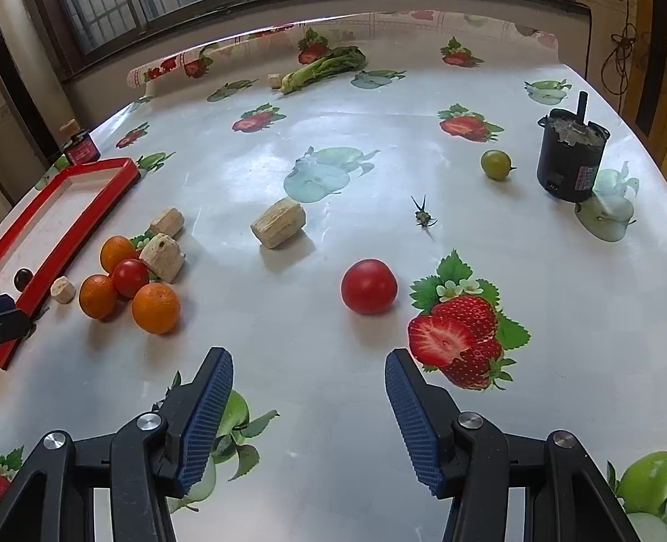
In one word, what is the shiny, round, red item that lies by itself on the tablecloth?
Tomato
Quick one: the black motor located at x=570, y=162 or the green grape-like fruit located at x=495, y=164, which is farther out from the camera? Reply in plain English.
I think the green grape-like fruit.
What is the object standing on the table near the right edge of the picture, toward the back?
A small black motor
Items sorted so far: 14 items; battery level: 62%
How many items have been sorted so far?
So far, 14 items have been sorted.
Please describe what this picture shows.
A black two-fingered gripper is positioned over a table with a glossy, fruit-patterned cloth, on which lie small red, orange and green fruits, beige chunks, a red-rimmed tray and a black cylindrical device.
